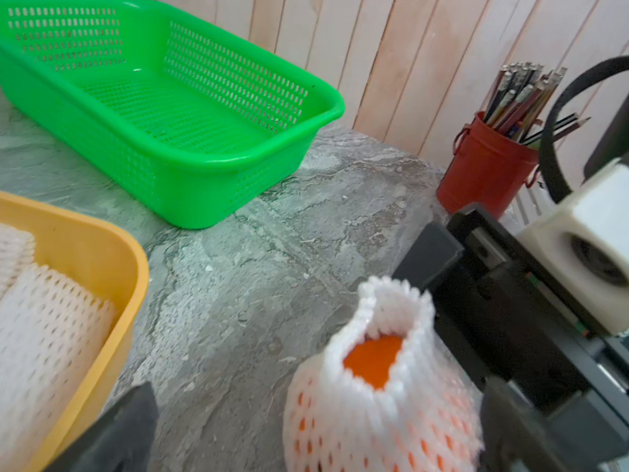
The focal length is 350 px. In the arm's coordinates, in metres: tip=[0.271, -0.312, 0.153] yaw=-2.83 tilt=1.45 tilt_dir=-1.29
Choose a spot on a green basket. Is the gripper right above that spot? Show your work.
Green basket: pixel (159, 112)
Spot straight below the gripper: below the picture
Gap right in the picture: about -0.179 m
Gap up in the picture: about 0.384 m
Picture right, in the arm's axes = (cos(yaw), sin(yaw)) = (cos(-2.83), sin(-2.83)) = (-0.952, -0.307)
Picture up, in the arm's axes = (-sin(yaw), cos(yaw)) = (0.307, -0.952)
Move = gap right * picture right + gap up * picture up = -0.179 * (-0.952, -0.307) + 0.384 * (0.307, -0.952) = (0.288, -0.311) m
Target = tip + move = (0.271, -0.312) + (0.288, -0.311) = (0.559, -0.623) m
Distance to move = sqrt(0.288^2 + (-0.311)^2) = 0.424 m
Lined up (within 0.02 m)? 0.424 >= 0.02, so no
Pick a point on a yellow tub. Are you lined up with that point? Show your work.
Yellow tub: pixel (82, 232)
Spot straight below the gripper: below the picture
Gap right in the picture: about -0.130 m
Gap up in the picture: about 0.119 m
Picture right, in the arm's axes = (cos(yaw), sin(yaw)) = (cos(-2.83), sin(-2.83)) = (-0.952, -0.307)
Picture up, in the arm's axes = (-sin(yaw), cos(yaw)) = (0.307, -0.952)
Move = gap right * picture right + gap up * picture up = -0.130 * (-0.952, -0.307) + 0.119 * (0.307, -0.952) = (0.160, -0.073) m
Target = tip + move = (0.271, -0.312) + (0.160, -0.073) = (0.431, -0.385) m
Distance to move = sqrt(0.160^2 + (-0.073)^2) = 0.176 m
Lined up (within 0.02 m)? 0.176 >= 0.02, so no
